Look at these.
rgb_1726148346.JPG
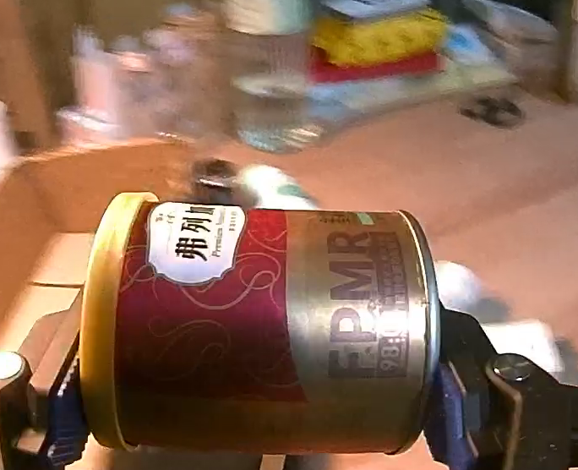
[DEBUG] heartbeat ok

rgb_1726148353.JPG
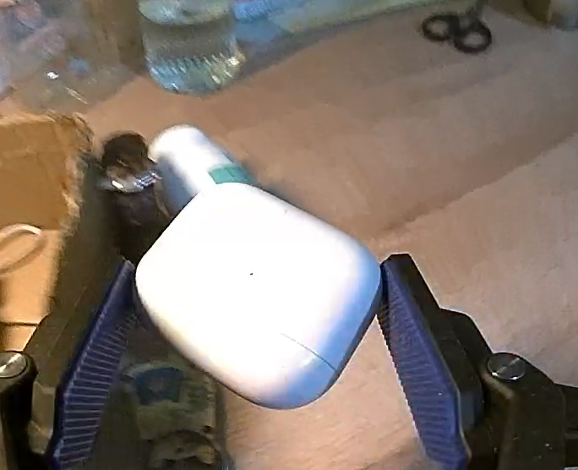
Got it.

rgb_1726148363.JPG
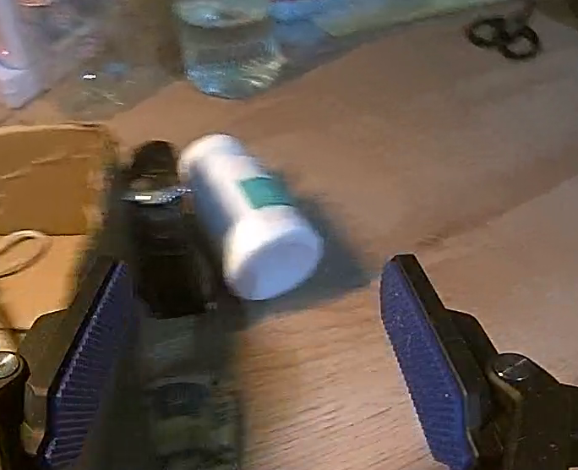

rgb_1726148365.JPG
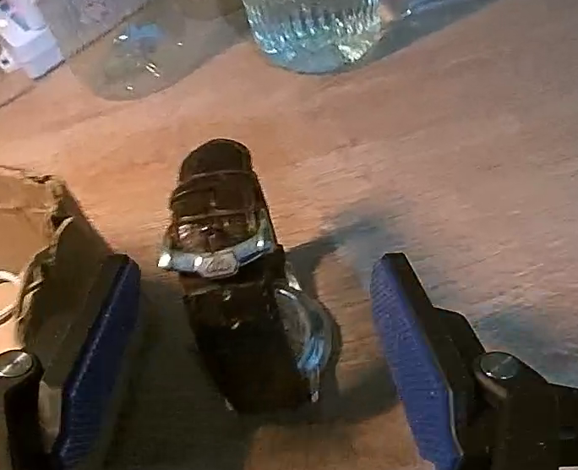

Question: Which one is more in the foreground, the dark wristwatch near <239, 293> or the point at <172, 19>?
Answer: dark wristwatch near <239, 293>

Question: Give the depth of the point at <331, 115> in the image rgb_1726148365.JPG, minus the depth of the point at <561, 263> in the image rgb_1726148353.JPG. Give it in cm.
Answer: -3.3

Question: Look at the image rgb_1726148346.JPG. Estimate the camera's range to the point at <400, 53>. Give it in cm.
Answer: 49.9

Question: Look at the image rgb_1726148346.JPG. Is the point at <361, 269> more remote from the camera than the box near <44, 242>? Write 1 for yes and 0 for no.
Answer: 0

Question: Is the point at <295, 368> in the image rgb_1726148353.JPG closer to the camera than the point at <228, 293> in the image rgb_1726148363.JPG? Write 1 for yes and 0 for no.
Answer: 1

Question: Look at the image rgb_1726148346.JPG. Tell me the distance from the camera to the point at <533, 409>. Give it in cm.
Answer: 7.2

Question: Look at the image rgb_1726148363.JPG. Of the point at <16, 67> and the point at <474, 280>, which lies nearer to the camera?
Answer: point at <474, 280>

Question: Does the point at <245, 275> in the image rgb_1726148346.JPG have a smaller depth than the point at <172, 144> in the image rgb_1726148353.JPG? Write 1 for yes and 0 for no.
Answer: 1

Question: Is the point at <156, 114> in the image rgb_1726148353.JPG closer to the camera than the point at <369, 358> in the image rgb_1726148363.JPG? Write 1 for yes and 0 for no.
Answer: 0

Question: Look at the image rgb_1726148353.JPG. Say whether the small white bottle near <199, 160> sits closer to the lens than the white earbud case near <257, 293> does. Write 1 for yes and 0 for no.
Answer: 0

